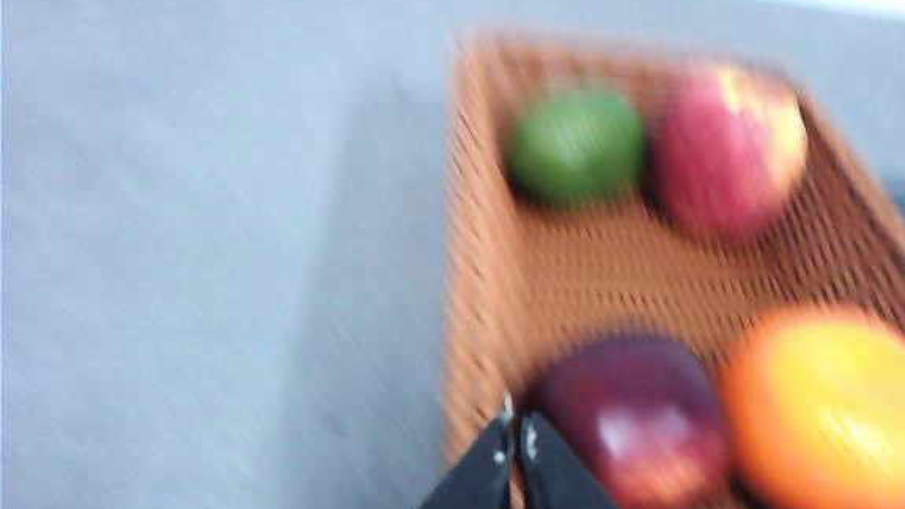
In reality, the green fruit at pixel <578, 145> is 7.3 cm wide.
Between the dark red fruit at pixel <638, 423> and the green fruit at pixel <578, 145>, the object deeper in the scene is the green fruit.
